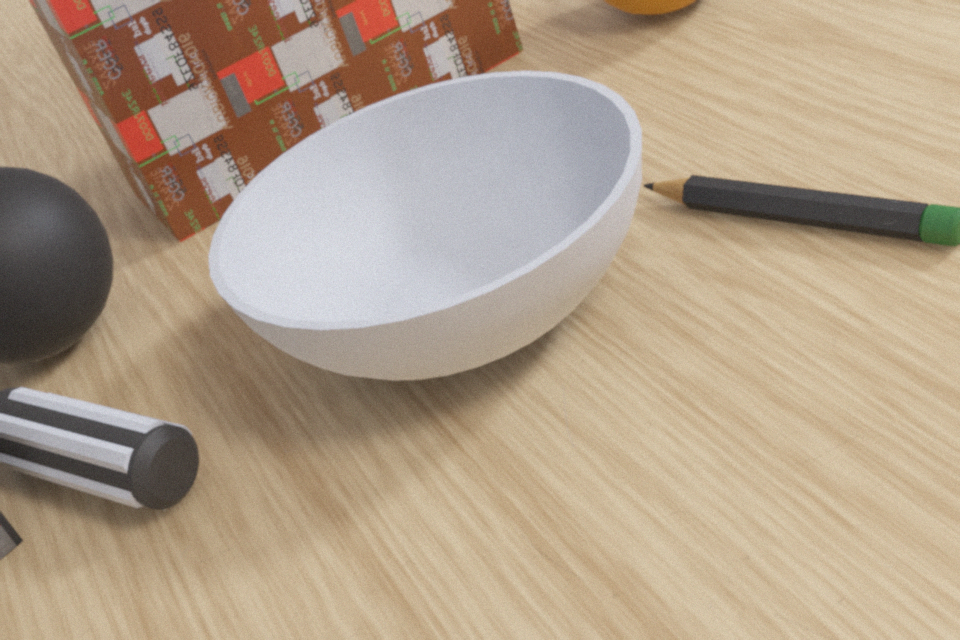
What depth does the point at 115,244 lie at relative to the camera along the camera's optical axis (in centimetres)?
46.0

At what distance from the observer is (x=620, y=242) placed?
12.24 inches

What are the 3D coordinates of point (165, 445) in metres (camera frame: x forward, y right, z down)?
(0.311, -0.084, 0.034)

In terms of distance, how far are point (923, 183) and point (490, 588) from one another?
17.7 cm

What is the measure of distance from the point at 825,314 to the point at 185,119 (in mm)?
243

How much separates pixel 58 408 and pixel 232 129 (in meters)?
0.145

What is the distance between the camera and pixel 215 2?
16.35 inches

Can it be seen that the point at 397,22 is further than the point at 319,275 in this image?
Yes

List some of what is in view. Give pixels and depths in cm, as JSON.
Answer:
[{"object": "pencil", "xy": [817, 208], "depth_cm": 33.0}]

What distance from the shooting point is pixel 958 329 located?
28.8 cm

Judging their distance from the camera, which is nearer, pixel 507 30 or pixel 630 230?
pixel 630 230

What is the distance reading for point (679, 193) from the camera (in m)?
0.358

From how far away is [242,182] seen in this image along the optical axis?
1.468 ft

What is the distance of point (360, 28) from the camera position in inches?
17.64

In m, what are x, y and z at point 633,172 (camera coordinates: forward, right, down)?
(0.303, 0.040, -0.038)

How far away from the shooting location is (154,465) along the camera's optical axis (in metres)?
0.308

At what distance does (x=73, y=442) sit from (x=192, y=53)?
0.163 meters

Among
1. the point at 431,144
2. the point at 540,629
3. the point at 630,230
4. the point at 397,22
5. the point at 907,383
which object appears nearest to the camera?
the point at 540,629
